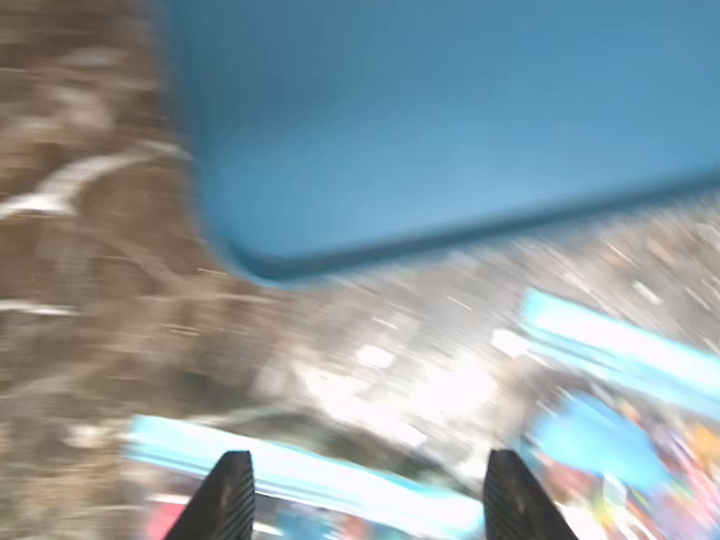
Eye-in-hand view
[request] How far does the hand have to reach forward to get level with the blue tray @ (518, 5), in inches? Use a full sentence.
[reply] To be level with the blue tray @ (518, 5), the gripper must still advance 5.7 inches.
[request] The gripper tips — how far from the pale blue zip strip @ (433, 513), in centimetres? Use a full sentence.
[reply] From the fingertips, the distance to the pale blue zip strip @ (433, 513) comes to 16.4 centimetres.
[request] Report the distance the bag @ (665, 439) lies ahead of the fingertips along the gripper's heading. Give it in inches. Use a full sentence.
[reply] The remaining forward travel before the fingers are even with the bag @ (665, 439) is 3.8 inches.
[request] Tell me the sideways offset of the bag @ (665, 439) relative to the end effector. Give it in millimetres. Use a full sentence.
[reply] Seen from the wrist camera, the bag @ (665, 439) is offset from the fingertips by 144 millimetres to the right.
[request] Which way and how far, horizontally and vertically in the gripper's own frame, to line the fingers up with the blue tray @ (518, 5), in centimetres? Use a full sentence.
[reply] The alignment correction needed for the blue tray @ (518, 5) in the gripper's own frame is 6.2 centimetres to the right and 6.9 centimetres up.
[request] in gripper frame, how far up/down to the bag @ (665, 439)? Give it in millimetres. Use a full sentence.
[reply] The up/down move of the end effector in its own frame that lines it up with the bag @ (665, 439) is 109 millimetres down.
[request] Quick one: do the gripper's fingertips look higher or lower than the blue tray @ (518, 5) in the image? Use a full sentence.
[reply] In the image, the gripper's fingertips appear lower than the blue tray @ (518, 5).
